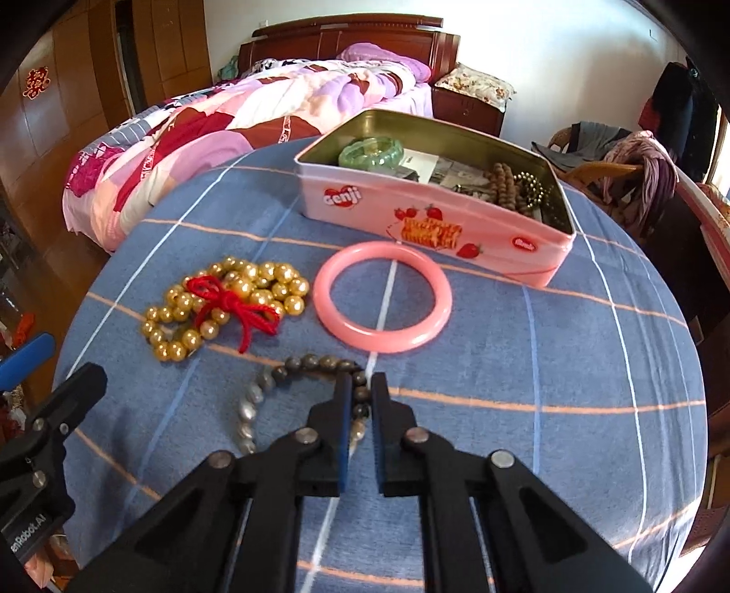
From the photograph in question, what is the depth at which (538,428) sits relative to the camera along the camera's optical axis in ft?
0.36

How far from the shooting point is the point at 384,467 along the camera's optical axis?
6.8 centimetres

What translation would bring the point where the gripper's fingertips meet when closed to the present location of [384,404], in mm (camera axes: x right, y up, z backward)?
(9, 4, 35)

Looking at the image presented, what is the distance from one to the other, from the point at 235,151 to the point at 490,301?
1.721 ft

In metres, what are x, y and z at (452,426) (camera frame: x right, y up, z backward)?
(0.044, -0.052, -0.114)

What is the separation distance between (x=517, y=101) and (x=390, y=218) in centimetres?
237.2

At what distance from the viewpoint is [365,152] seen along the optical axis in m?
0.24

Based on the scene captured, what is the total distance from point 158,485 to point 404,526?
113 millimetres

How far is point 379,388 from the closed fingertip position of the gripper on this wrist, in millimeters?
27

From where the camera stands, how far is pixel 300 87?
641mm

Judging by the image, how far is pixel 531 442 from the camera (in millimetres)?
106

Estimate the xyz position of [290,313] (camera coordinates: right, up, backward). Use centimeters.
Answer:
(-3.5, -0.1, -14.8)

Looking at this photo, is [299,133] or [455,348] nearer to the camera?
[455,348]

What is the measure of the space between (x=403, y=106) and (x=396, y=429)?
150.3 cm

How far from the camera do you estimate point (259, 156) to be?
254 millimetres

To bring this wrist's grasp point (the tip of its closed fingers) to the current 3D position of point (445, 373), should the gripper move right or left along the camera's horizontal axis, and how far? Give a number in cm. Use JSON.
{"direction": "right", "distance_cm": 4.3}

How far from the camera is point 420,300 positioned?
157 mm

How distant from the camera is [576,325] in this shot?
14.4 centimetres

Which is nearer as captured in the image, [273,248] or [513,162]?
[273,248]

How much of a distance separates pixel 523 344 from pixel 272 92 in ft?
2.94

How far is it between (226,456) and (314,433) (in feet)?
0.09

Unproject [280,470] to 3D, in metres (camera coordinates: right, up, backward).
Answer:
(-0.019, -0.041, -0.061)

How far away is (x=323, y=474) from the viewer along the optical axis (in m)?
0.07

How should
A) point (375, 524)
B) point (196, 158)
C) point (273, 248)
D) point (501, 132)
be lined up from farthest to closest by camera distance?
point (501, 132)
point (196, 158)
point (273, 248)
point (375, 524)

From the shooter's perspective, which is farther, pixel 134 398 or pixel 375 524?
pixel 134 398

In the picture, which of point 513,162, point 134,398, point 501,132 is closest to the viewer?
point 134,398

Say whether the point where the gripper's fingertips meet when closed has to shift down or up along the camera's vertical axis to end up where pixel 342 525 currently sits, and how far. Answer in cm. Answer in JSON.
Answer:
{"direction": "down", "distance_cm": 5.0}
